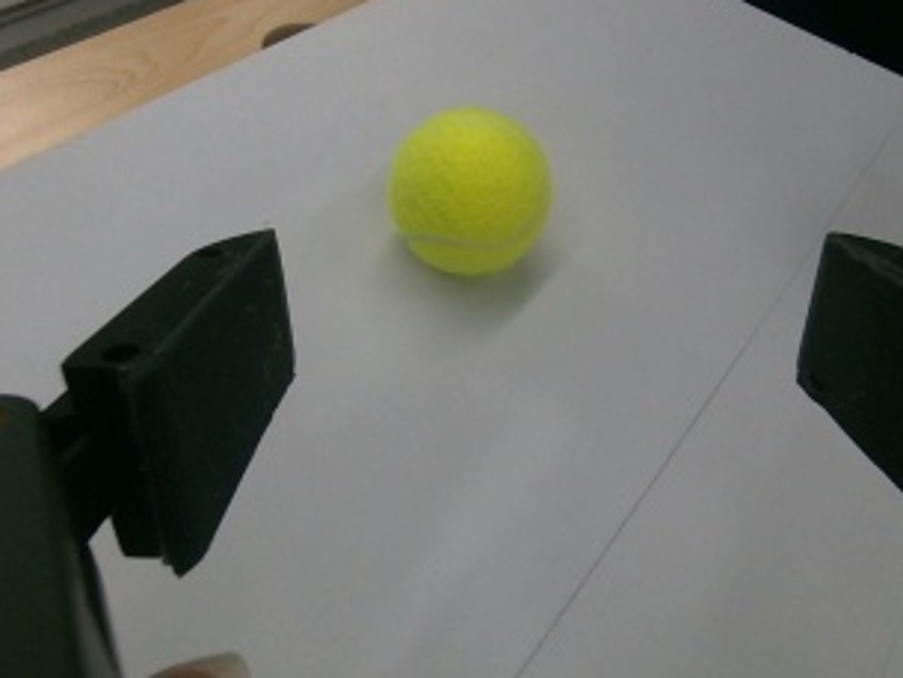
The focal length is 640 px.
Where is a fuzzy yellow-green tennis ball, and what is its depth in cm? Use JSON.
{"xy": [469, 182], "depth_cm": 23.3}
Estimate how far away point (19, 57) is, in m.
1.38
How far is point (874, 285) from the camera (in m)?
0.09
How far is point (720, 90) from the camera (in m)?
0.39
